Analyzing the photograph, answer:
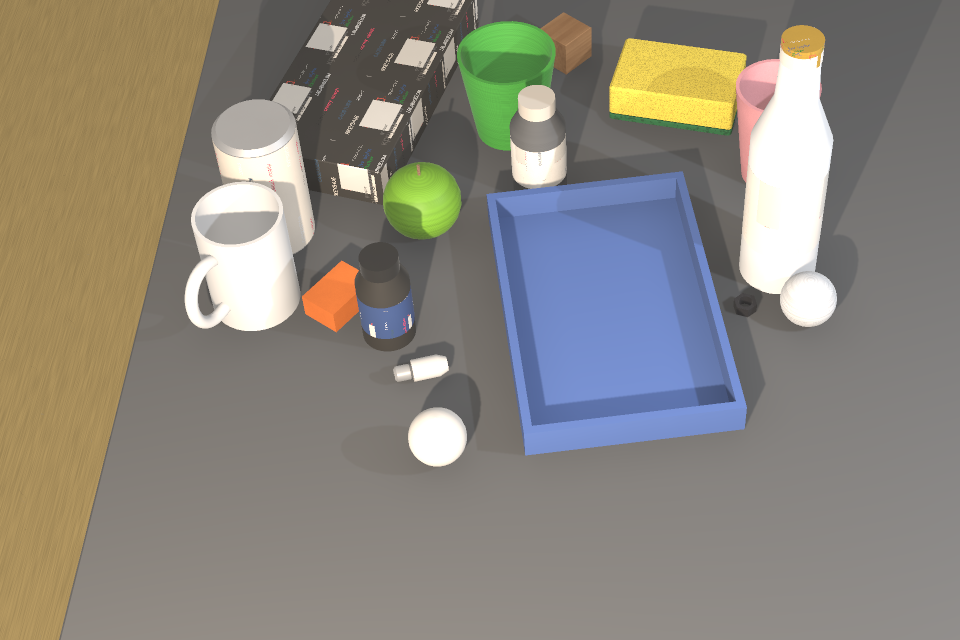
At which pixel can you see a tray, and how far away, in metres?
(611, 315), 1.293 metres

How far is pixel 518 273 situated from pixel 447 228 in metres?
0.070

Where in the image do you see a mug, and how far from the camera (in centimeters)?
(247, 270), 125.5 centimeters

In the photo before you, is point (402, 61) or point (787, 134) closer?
point (787, 134)

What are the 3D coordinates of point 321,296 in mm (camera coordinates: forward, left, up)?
(1299, 124, 18)

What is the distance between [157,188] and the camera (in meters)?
2.743

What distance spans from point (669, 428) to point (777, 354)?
0.383ft

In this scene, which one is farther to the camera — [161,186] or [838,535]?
[161,186]

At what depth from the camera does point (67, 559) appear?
226.9 cm

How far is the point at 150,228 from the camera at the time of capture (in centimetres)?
268.2

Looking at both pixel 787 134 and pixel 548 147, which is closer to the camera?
pixel 787 134

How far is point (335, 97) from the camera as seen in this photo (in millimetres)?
1426

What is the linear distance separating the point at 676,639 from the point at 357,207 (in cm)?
48.1

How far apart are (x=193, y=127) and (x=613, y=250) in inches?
15.80

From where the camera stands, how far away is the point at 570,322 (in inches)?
50.80

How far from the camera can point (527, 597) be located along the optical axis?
1.133 m

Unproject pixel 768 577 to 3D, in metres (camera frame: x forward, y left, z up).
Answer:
(1.133, -0.197, -0.176)

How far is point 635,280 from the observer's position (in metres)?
1.315

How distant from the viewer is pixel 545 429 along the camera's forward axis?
3.919 ft
